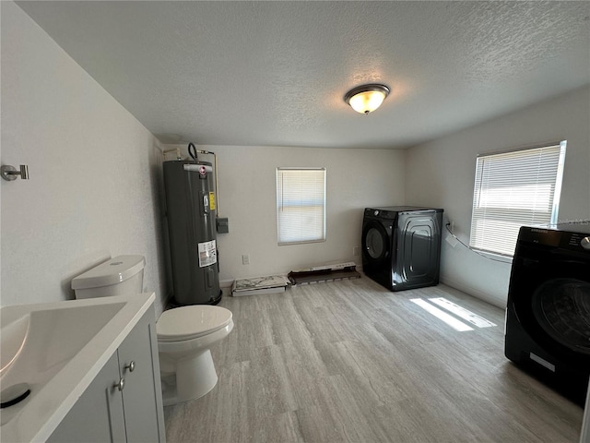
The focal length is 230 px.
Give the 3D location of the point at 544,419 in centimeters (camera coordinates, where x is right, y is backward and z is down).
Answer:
(135, -126, 107)

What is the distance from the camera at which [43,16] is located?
0.90m

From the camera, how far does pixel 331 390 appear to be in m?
1.48

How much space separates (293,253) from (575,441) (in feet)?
9.00

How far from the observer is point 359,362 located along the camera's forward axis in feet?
5.66

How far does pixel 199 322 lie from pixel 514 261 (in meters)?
2.11

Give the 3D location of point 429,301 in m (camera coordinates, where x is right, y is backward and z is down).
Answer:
(1.51, -2.64, 0.90)

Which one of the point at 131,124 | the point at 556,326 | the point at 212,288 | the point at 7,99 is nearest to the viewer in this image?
the point at 7,99

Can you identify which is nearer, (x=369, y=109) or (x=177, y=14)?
(x=177, y=14)

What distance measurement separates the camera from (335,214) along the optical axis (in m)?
3.53

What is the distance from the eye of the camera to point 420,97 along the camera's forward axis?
1742mm

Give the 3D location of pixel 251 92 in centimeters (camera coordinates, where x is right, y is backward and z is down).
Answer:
(-30, -158, -87)

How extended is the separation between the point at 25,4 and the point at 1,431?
1308 mm

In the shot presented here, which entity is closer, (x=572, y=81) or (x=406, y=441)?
(x=406, y=441)

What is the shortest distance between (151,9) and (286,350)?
2140 mm

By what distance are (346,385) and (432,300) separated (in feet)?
5.54

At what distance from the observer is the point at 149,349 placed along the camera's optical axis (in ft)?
3.01

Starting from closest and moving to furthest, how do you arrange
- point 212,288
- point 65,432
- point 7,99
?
point 65,432 < point 7,99 < point 212,288

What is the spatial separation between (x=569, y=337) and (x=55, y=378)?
228cm

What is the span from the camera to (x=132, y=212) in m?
1.83

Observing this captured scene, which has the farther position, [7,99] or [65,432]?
[7,99]

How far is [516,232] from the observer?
2.23m

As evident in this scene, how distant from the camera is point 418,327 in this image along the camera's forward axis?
2143mm
